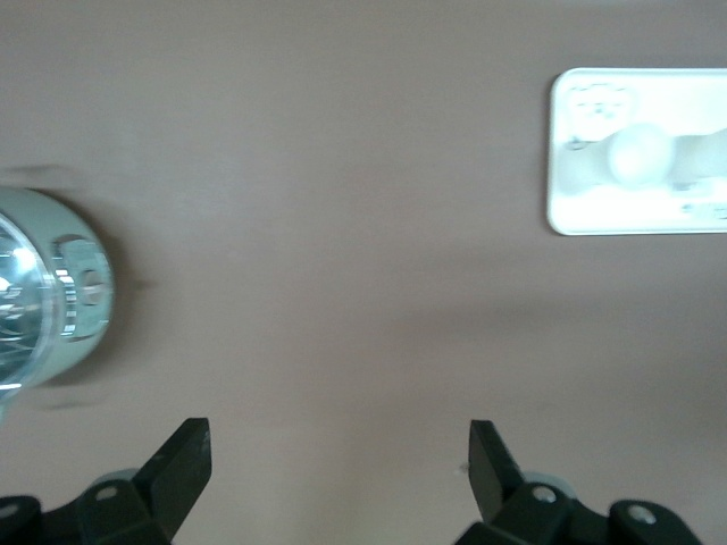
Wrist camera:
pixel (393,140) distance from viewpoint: 58.6 centimeters
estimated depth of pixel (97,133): 56.1 centimeters
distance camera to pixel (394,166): 59.1 centimeters
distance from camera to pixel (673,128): 60.7 centimeters
